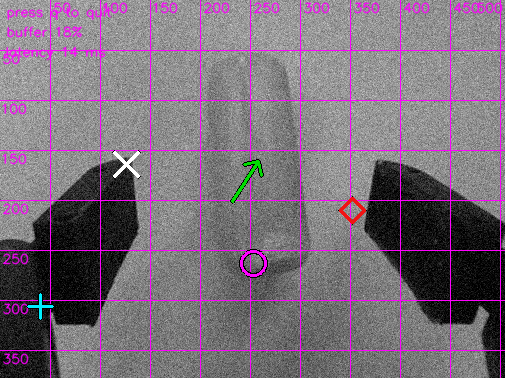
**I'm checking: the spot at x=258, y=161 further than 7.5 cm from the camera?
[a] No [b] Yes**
[b]

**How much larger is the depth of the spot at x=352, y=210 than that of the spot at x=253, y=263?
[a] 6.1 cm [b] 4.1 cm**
[a]

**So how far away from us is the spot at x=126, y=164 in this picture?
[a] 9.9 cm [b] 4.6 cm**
[a]

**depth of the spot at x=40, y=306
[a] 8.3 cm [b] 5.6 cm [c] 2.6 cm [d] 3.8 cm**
[b]

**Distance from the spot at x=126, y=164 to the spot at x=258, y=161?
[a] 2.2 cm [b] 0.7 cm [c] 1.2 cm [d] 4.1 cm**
[d]

